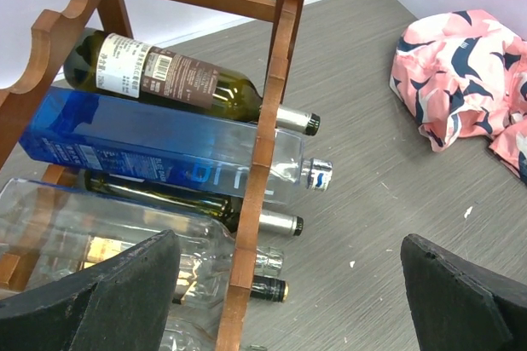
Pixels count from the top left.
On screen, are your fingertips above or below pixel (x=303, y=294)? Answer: above
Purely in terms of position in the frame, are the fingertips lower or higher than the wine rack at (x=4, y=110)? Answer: lower
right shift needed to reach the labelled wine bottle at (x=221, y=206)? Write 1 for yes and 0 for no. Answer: 0
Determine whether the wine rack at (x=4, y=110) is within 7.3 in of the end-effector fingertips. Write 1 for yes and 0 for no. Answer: 0
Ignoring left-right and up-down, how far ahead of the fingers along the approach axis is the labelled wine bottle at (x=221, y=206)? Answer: 17.6 cm
